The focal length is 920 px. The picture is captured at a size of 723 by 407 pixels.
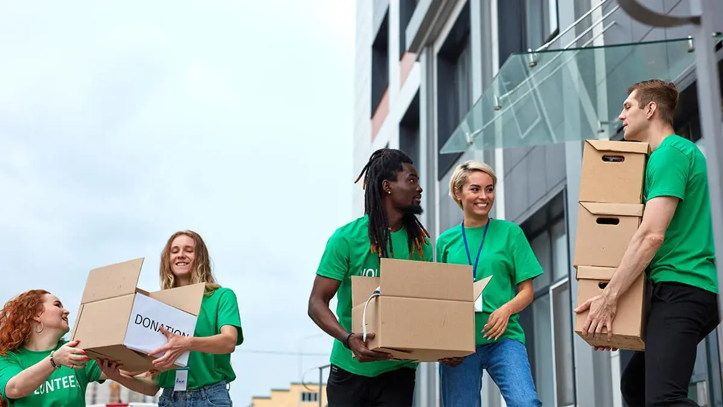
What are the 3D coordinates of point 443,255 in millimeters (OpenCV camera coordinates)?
(447, 287, 5059)

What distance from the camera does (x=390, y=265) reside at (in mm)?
3973

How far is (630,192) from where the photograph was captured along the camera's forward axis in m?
4.05

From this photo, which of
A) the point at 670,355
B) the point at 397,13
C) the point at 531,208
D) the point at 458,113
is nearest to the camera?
the point at 670,355

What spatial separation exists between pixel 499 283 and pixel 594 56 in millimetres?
2880

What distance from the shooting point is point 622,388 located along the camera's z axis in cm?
420

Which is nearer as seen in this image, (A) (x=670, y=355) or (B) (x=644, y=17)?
(B) (x=644, y=17)

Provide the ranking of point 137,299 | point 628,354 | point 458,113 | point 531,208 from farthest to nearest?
point 458,113
point 531,208
point 628,354
point 137,299

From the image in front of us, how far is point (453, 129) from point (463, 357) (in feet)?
35.8

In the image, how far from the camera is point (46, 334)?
5273 millimetres

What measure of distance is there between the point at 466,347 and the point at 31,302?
8.69 feet

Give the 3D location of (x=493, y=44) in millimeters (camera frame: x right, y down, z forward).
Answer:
(1785, -2157, 12531)

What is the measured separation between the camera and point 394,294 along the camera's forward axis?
157 inches

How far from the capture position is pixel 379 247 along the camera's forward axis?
4.52m

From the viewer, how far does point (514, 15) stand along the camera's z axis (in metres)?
12.2

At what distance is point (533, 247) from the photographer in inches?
440

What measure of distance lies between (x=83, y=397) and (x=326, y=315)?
1.75 m

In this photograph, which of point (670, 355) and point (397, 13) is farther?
point (397, 13)

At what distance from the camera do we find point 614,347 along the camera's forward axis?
4047mm

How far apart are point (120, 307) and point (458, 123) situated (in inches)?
427

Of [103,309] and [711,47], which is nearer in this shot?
[711,47]

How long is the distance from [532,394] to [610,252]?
0.90 meters

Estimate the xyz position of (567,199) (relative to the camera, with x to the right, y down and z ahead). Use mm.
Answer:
(2030, -42, 9117)
